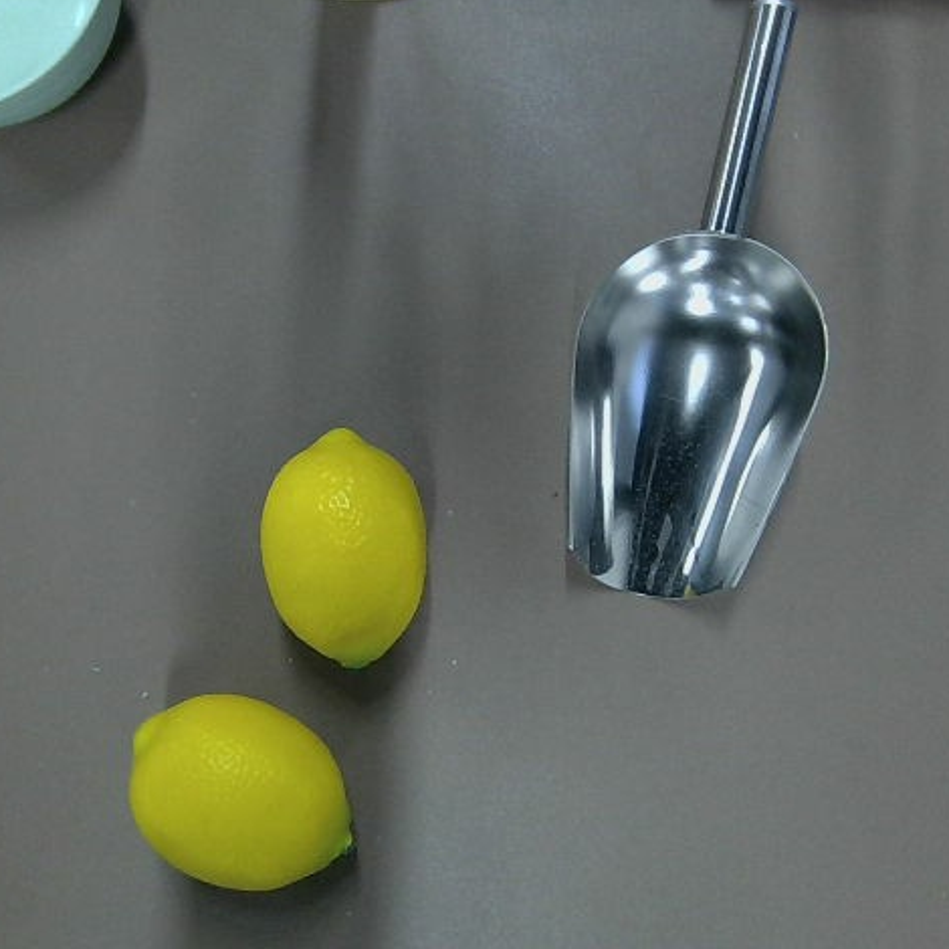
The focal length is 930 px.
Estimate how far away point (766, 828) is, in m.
0.384
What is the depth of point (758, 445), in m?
0.367
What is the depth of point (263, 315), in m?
0.417
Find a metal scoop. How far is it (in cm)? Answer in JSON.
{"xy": [695, 445], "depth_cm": 37.2}
